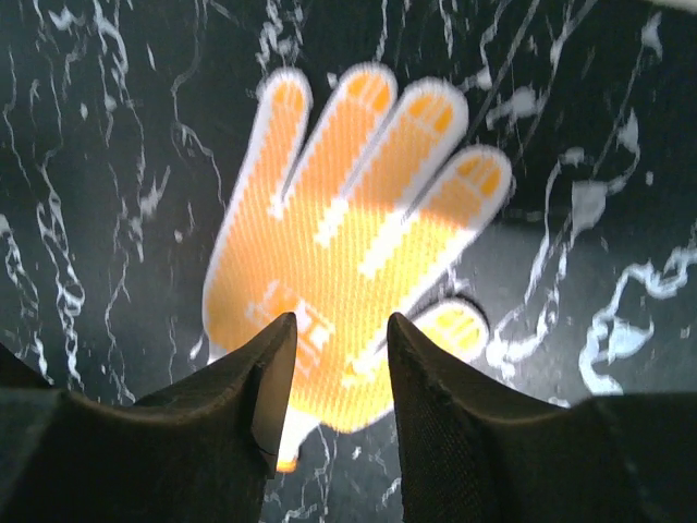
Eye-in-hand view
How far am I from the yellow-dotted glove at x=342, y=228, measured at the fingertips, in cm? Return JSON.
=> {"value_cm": 6.8}
